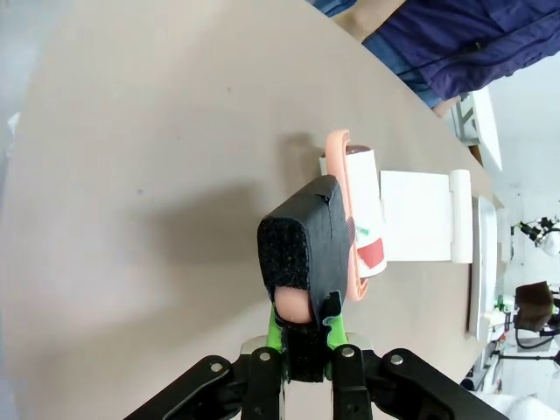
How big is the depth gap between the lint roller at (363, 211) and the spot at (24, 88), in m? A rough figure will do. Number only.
0.11
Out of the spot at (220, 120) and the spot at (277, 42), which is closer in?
spot at (220, 120)
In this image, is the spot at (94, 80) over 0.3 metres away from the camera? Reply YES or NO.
NO
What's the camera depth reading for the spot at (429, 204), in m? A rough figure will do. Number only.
0.33
